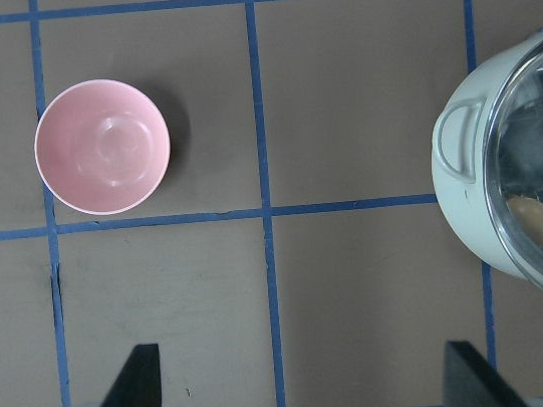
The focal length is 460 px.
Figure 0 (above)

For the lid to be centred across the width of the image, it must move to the left.
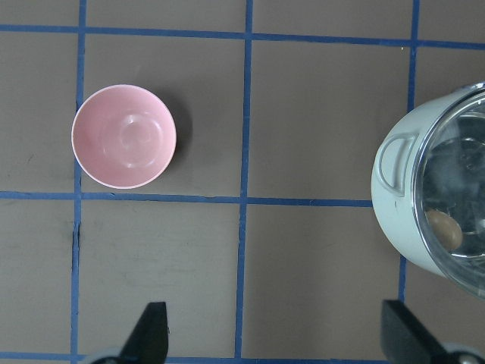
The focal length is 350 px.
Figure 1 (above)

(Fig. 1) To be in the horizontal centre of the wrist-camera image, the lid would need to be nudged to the left.
